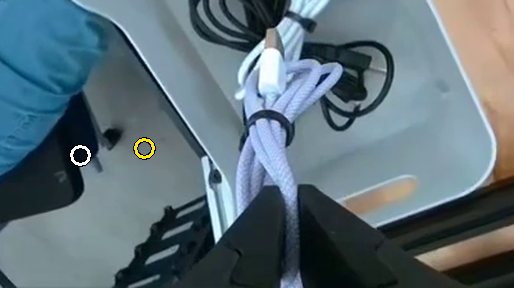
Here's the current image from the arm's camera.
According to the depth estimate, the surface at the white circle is 69 centimetres from the camera.
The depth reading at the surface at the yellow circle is 118 centimetres.
